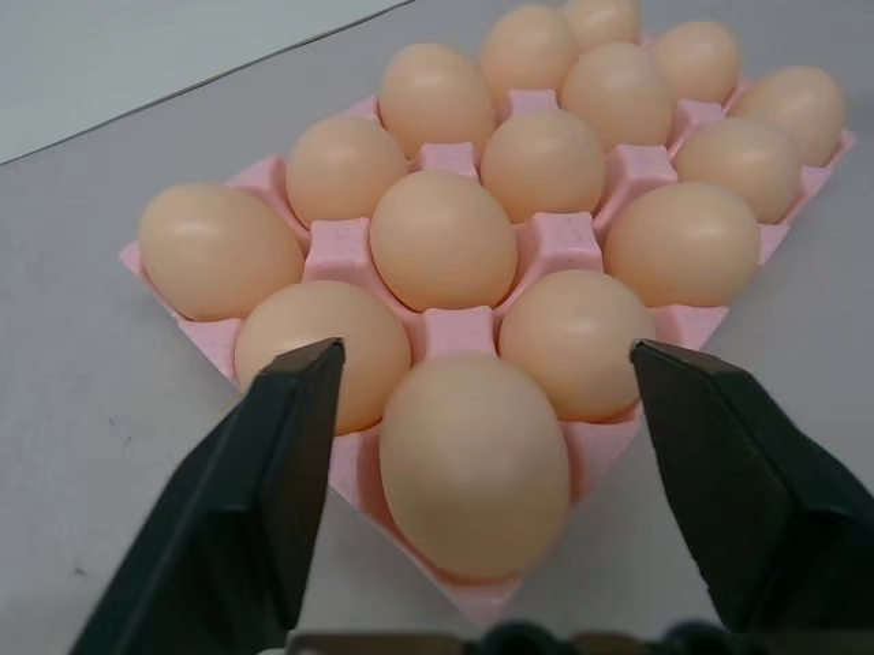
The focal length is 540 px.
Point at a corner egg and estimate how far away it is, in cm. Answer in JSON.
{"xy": [474, 464], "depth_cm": 9.6}
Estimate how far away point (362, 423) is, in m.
0.122
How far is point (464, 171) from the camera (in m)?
0.160
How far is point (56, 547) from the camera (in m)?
0.128
